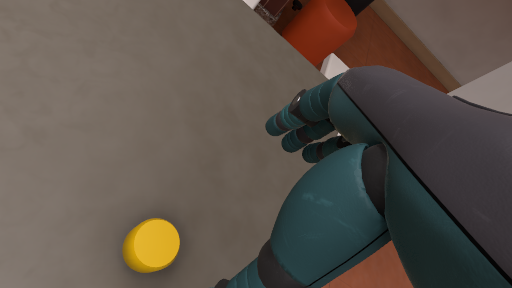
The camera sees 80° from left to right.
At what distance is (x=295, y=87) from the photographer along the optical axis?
637mm

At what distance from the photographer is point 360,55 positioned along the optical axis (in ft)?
8.660

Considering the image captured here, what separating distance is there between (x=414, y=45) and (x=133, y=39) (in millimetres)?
3653

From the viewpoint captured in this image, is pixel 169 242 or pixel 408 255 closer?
pixel 408 255

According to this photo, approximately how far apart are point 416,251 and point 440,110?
0.034 m

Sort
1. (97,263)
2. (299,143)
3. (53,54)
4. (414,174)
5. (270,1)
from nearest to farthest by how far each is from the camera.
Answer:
(414,174) → (299,143) → (97,263) → (53,54) → (270,1)

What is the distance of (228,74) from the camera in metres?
0.537

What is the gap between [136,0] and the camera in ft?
1.589

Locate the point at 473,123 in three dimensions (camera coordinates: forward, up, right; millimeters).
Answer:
(63, 4, 45)

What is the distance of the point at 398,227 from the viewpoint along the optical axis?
2.65 inches

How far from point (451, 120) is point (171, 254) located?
313 mm

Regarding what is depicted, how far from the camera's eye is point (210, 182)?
1.411ft

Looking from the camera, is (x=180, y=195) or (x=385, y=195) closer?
(x=385, y=195)

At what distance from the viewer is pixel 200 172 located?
1.402 feet

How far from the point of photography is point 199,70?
19.76 inches

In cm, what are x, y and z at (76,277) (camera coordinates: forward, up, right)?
(30.1, -13.2, -17.8)

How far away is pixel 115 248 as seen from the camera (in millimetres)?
330

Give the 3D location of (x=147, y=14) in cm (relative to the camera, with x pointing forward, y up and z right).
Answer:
(48.6, 20.8, -17.4)

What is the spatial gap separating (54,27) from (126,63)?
9.3cm

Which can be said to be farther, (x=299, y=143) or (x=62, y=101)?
(x=62, y=101)

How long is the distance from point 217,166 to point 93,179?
16.4 cm

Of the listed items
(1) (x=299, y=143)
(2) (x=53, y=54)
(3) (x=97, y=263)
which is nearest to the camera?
(1) (x=299, y=143)

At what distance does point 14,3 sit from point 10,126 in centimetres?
16.8
